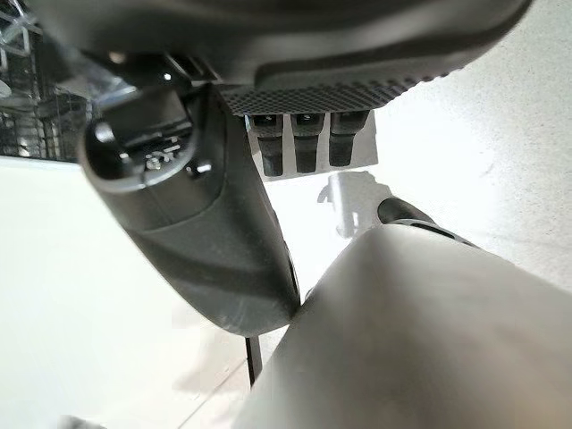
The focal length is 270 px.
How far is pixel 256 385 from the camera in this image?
87 mm

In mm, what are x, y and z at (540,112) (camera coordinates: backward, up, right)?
(-489, 203, 462)

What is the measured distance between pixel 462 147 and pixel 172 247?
0.615 meters

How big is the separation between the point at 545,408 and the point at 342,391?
0.043m

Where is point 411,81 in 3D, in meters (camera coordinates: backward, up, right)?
(-0.070, 0.037, 0.032)

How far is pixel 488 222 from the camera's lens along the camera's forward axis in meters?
0.521

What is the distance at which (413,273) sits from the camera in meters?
0.103

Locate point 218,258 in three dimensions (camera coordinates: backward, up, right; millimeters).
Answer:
(-67, -8, -16)

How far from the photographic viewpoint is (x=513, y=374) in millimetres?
67

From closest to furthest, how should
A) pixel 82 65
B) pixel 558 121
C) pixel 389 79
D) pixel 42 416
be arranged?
pixel 82 65, pixel 389 79, pixel 42 416, pixel 558 121

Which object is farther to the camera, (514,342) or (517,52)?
(517,52)

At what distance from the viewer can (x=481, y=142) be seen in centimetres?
51.9

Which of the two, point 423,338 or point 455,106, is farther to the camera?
point 455,106

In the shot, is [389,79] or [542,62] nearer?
[389,79]

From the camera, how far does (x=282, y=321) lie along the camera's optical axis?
93 mm

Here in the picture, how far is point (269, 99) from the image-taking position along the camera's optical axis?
0.244ft

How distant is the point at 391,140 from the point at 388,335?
22.50 inches

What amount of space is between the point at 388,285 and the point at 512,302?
1.76 inches

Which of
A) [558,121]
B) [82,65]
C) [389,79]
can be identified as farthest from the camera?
[558,121]

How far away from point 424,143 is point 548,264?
0.315 m

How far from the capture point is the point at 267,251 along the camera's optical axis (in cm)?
7.2

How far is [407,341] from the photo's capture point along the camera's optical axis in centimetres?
7.1

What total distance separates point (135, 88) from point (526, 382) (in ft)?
0.348
